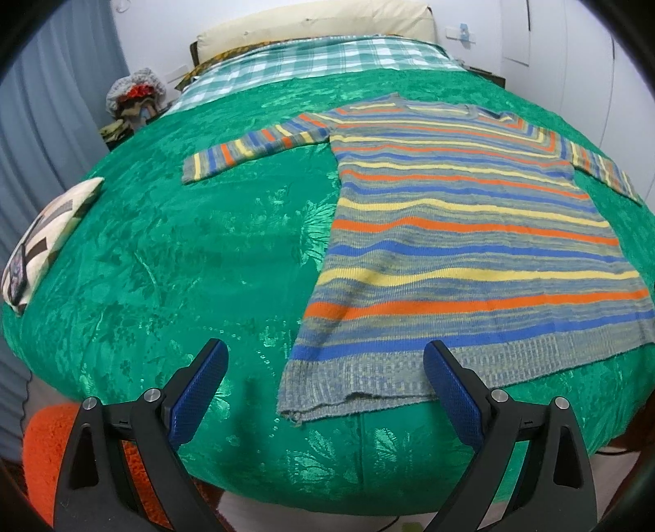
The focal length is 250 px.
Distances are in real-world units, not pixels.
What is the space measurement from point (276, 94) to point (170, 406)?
0.804 m

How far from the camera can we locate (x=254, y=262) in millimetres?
186

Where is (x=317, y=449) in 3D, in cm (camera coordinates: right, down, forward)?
(-0.2, 8.8, 10.0)

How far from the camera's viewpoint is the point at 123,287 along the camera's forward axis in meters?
0.191

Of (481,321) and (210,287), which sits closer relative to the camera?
(481,321)

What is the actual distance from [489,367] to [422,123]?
0.360 meters

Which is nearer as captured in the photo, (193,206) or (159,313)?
(159,313)

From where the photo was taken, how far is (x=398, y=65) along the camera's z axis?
0.845 meters

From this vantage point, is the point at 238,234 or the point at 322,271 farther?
the point at 238,234

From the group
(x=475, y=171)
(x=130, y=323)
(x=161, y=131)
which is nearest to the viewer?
(x=130, y=323)

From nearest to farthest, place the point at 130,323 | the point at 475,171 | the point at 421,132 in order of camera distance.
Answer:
the point at 130,323
the point at 475,171
the point at 421,132

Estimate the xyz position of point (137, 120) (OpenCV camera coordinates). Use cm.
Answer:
(-146.8, -118.9, 132.1)

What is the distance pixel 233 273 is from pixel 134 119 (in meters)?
2.172

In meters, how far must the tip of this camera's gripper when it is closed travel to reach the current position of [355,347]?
0.019

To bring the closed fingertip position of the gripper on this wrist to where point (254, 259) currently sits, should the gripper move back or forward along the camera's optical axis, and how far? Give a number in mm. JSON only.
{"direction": "forward", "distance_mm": 58}

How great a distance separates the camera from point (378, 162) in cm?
25.2

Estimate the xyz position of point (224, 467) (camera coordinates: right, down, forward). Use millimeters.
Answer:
(-52, 104, 95)

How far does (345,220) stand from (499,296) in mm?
128

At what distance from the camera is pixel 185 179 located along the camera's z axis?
0.991 feet

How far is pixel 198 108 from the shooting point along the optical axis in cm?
78.4

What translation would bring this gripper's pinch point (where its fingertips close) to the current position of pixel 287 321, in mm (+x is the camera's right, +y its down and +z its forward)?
(-21, -4, 20)

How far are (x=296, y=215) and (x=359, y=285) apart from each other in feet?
0.317

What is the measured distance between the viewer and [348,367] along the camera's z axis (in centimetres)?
12.2

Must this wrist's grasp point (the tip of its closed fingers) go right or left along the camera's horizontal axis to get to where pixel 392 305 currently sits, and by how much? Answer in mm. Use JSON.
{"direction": "right", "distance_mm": 41}

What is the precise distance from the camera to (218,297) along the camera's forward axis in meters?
0.169

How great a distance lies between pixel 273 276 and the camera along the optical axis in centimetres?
17.5

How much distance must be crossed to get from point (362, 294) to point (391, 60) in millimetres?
1327
